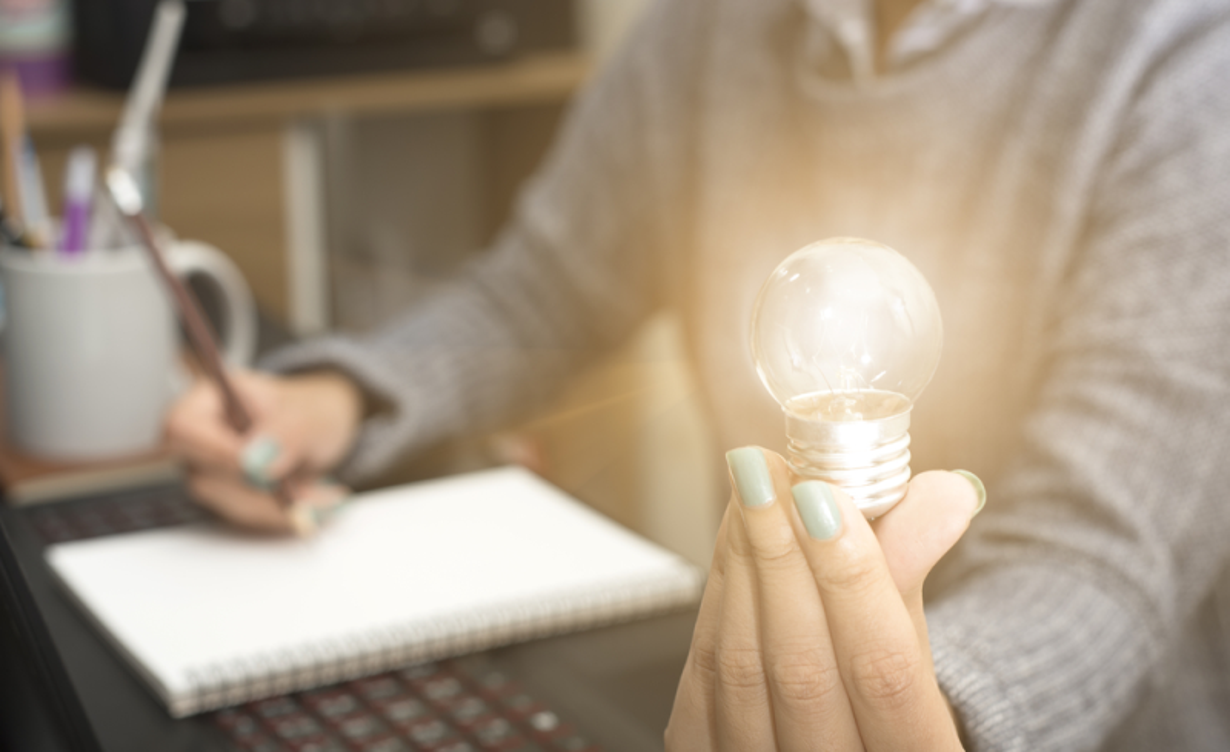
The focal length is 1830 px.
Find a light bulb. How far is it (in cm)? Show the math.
Pixel: (847, 362)
Endpoints: (835, 239), (866, 515)
Span in pixels = √((866 - 835)² + (515 - 239)²) = 278 px
Physical span ≈ 6.3 cm
Depth = focal length · physical span / span in pixels = 1830 · 6.3 / 278 = 41.5 cm
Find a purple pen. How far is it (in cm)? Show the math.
Pixel: (79, 199)
Endpoints: (71, 254), (83, 146)
Span in pixels = √((83 - 71)² + (254 - 146)²) = 109 px
Physical span ≈ 4.5 cm
Depth = focal length · physical span / span in pixels = 1830 · 4.5 / 109 = 75.6 cm
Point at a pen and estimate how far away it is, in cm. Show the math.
Pixel: (186, 308)
Endpoints: (113, 166), (288, 505)
Span in pixels = √((288 - 113)² + (505 - 166)²) = 382 px
Physical span ≈ 14.1 cm
Depth = focal length · physical span / span in pixels = 1830 · 14.1 / 382 = 67.5 cm
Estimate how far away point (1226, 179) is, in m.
0.648
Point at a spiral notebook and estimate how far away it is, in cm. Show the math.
Pixel: (366, 588)
Endpoints: (89, 615), (689, 565)
Span in pixels = √((689 - 89)² + (615 - 565)²) = 602 px
Physical span ≈ 20.2 cm
Depth = focal length · physical span / span in pixels = 1830 · 20.2 / 602 = 61.4 cm
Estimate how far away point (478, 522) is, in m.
0.665
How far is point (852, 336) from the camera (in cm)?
41.3
